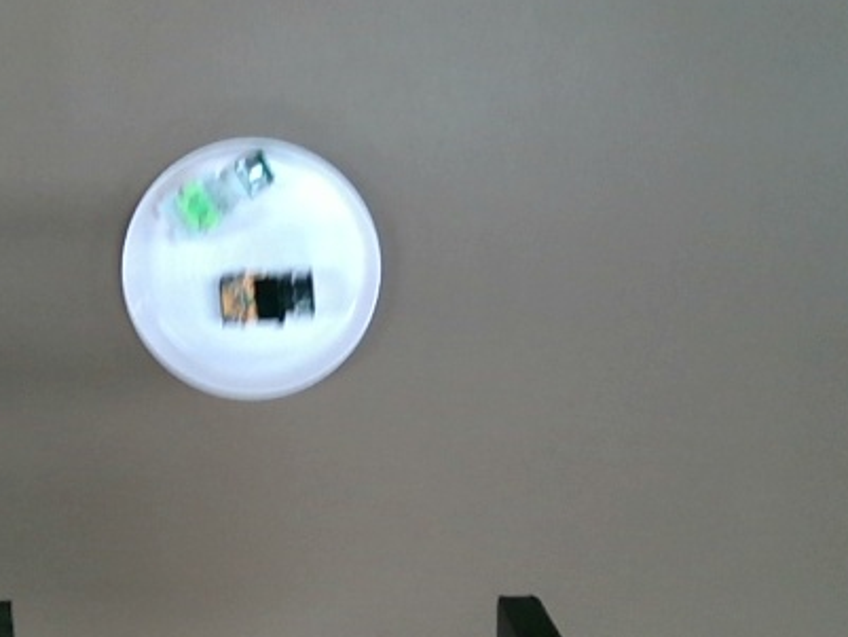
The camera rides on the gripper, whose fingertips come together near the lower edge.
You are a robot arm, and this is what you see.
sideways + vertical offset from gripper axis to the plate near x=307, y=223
0.5 inches right; 3.0 inches up.

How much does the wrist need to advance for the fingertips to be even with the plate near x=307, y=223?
17.4 inches.

